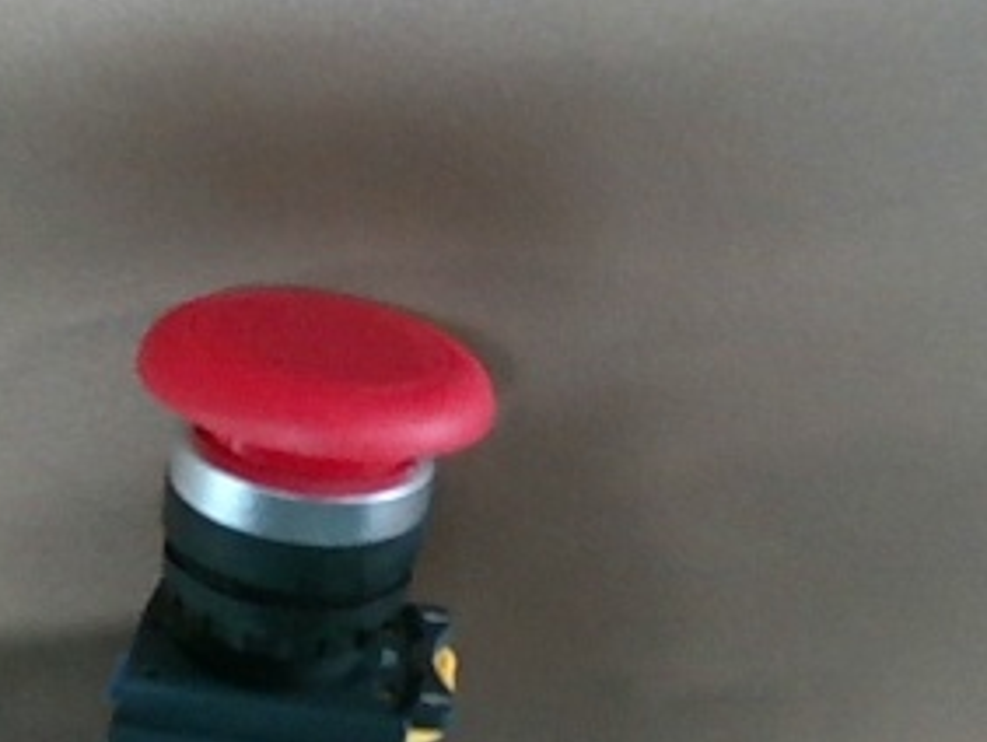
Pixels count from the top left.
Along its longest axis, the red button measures 0.038 metres.
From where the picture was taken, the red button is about 0.145 metres away.
